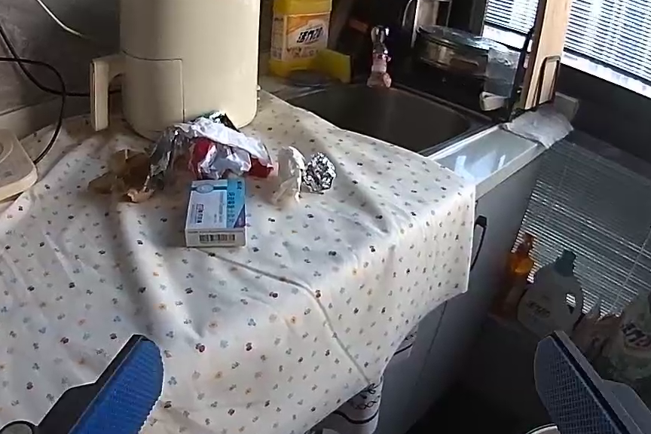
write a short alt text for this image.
crumpled wrappers and a small box on a cloth-covered kitchen table near a sink.
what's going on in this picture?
a gripper with blue pads is facing a kitchen table with a patterned cloth, where a small blue and white box and some crumpled wrappers sit in front of a cream appliance, with a sink behind.
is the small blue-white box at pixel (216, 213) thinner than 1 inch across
nope
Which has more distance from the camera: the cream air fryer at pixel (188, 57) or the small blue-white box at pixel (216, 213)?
the cream air fryer
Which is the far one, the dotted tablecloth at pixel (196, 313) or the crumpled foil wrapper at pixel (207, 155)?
the crumpled foil wrapper
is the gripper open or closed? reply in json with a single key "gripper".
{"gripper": "open"}
